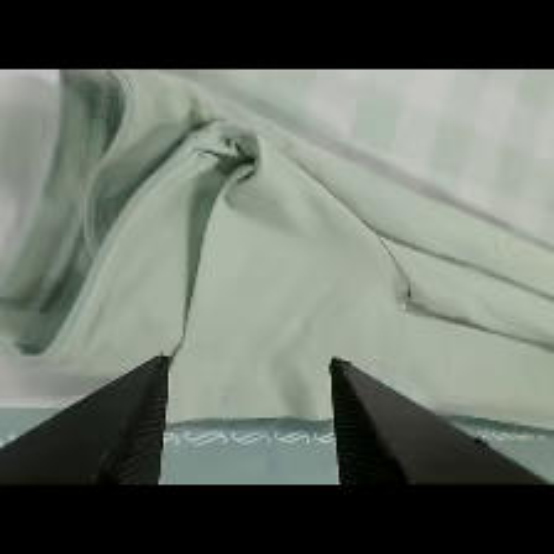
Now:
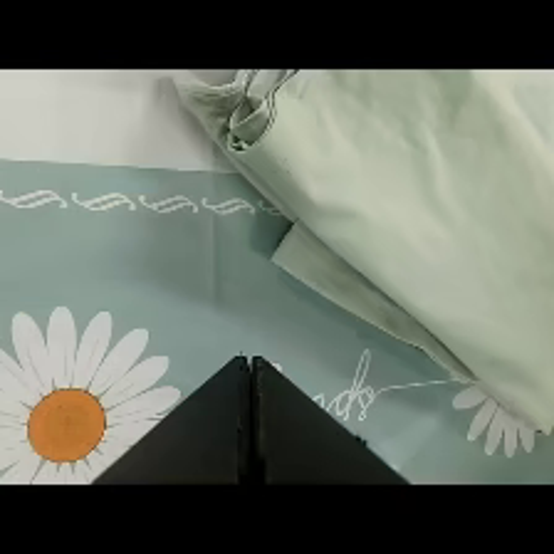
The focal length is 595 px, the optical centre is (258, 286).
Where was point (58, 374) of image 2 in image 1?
out of view
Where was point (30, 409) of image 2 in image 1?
out of view
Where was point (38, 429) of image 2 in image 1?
out of view
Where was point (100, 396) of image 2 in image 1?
out of view
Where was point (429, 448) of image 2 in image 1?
out of view
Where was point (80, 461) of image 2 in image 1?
out of view
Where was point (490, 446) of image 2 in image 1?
out of view
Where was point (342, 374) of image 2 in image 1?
out of view
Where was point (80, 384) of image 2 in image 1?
out of view
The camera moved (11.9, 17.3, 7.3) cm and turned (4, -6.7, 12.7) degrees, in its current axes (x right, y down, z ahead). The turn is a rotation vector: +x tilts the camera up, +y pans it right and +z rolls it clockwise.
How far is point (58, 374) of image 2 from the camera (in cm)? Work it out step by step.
Match in image 1: out of view, so can't triangulate
Estimated depth ≈ 30.0 cm
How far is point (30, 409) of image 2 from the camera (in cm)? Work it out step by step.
Match in image 1: out of view, so can't triangulate
Estimated depth ≈ 29.4 cm
